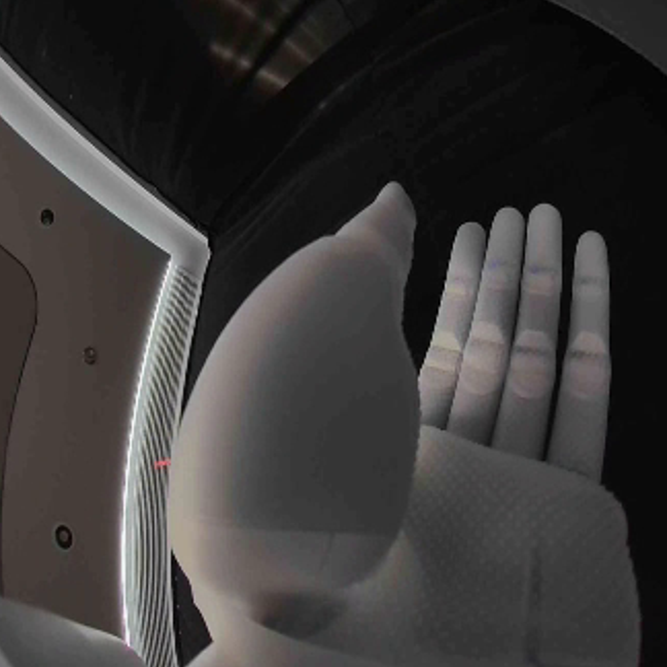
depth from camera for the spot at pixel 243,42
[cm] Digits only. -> 80.4
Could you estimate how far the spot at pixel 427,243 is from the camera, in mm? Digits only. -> 625
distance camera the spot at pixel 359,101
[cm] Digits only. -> 93.2
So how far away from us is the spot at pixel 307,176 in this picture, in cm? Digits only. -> 104.4
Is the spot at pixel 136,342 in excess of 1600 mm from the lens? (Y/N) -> N
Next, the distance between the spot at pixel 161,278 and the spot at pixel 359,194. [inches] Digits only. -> 43.8
